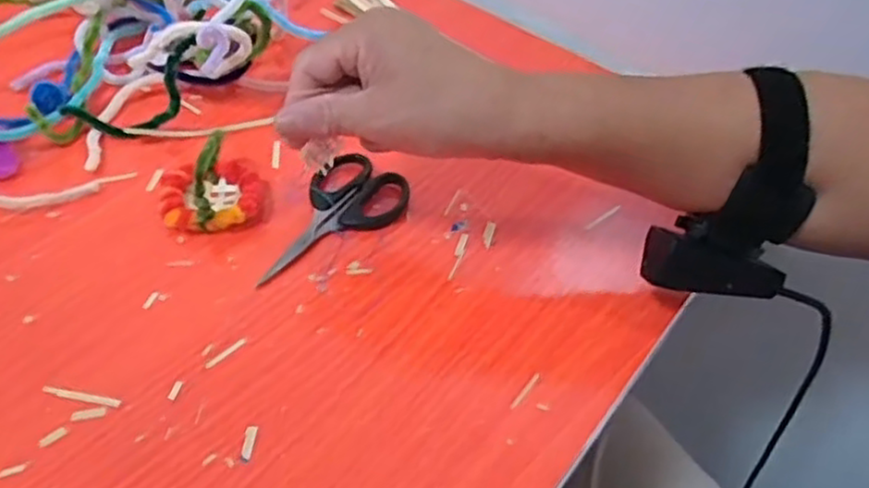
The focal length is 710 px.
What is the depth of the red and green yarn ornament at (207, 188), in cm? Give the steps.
Opposite edges: (160, 183), (266, 183)
Real span parallel to the image plane ≈ 6.5 cm
Apparent span = 266 − 160 = 106 px
Distance from the camera = focal length × real span ÷ apparent span = 710 × 6.5 ÷ 106 = 43.5 cm
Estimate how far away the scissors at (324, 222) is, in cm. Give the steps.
Opposite edges: (258, 281), (405, 211)
Real span parallel to the image plane ≈ 9.9 cm
Apparent span = √((405 − 258)² + (281 − 211)²) = 163 px
Distance from the camera = focal length × real span ÷ apparent span = 710 × 9.9 ÷ 163 = 43.1 cm
